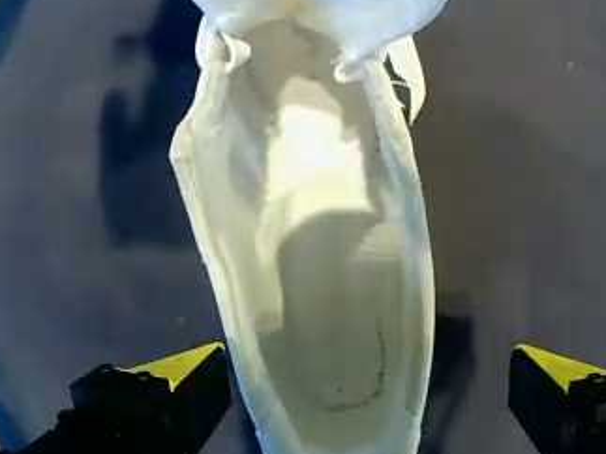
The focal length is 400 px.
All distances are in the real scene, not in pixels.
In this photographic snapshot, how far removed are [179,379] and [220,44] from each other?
10.0 centimetres

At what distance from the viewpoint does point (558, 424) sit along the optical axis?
2.67 inches

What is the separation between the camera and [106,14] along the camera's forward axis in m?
0.24

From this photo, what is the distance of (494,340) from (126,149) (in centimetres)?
24.8

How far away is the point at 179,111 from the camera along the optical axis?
225 mm

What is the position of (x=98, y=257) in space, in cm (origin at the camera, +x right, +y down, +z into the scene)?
(-13.3, 2.1, 23.0)

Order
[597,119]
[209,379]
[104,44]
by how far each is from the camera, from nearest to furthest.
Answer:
[209,379] → [597,119] → [104,44]

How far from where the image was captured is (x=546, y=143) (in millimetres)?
197

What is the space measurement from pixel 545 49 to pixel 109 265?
1.008 ft

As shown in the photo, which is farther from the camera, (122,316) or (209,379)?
(122,316)

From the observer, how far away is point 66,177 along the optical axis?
23.5cm

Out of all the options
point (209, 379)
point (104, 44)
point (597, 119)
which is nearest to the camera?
point (209, 379)

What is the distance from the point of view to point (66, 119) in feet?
0.78

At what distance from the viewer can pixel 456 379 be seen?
0.20 metres

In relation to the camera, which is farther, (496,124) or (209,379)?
(496,124)

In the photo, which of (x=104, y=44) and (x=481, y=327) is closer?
(x=481, y=327)

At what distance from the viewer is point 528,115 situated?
198mm

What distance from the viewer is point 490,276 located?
0.658 ft

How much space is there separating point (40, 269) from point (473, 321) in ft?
0.94

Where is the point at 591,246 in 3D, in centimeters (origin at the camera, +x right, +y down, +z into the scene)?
(17.2, 1.4, 19.2)

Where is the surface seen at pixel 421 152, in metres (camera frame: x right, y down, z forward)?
(0.064, -0.041, 0.207)

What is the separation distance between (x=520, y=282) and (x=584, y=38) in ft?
0.56

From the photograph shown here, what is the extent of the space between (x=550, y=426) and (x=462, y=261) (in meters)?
0.14
